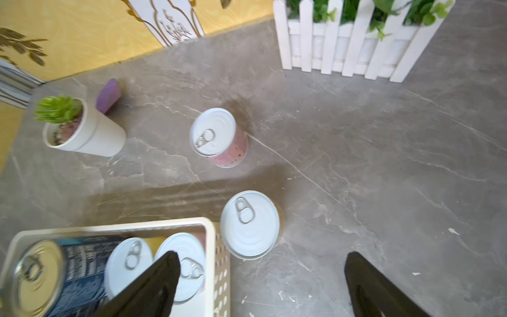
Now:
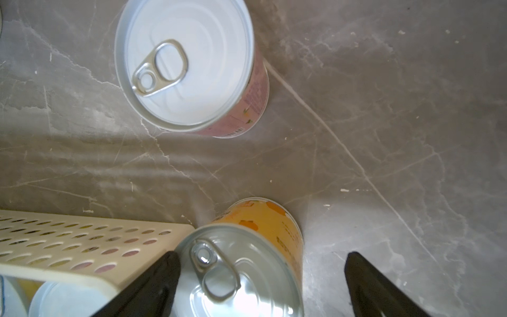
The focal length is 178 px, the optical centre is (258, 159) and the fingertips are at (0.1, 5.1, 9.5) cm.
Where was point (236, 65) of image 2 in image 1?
[230, 131]
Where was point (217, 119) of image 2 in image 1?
[225, 150]
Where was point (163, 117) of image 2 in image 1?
[206, 153]
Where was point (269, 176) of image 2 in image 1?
[253, 180]
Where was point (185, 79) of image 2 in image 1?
[214, 139]
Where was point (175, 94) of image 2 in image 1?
[210, 145]
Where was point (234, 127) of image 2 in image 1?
[233, 156]
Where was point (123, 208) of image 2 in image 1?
[178, 216]
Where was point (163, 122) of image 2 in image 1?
[206, 154]
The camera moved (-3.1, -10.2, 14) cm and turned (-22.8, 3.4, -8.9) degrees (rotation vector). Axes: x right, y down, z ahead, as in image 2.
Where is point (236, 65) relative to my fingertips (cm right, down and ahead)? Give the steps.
Same point in image 1: (230, 131)
Lens distortion: small, but non-square pixels can throw off triangulation
Depth by eye ~ 8.7 cm
Right of the camera ~ -1.1 cm
Down from the camera ~ -4.3 cm
Offset = (right, down, depth) - fingertips = (-1.1, -4.3, 8.7) - (0.1, 5.1, 9.5) = (-1.2, -9.4, -0.8) cm
Between the fingers? no
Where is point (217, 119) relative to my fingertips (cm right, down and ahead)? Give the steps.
Same point in image 1: (225, 150)
Lens distortion: small
Without the rotation = (225, 150) rotated by (22.8, -3.4, 8.9) degrees = (217, 66)
Parallax in y = 66 - 119 = -53 px
Pixels from centre = 66 - 159 = -93 px
Depth = (focal length * move down - pixels from centre * move ahead) / parallax = (178 * (-10.2) - (-93) * 14) / (-53) = (-1815.6 - (-1302)) / (-53) = -513.6 / (-53) = 9.7 cm
Right of the camera ~ -2.2 cm
Down from the camera ~ -2.0 cm
Offset = (right, down, depth) - fingertips = (-2.2, -2.0, 9.7) - (0.1, 5.1, 9.5) = (-2.3, -7.1, 0.2) cm
Between the fingers? no
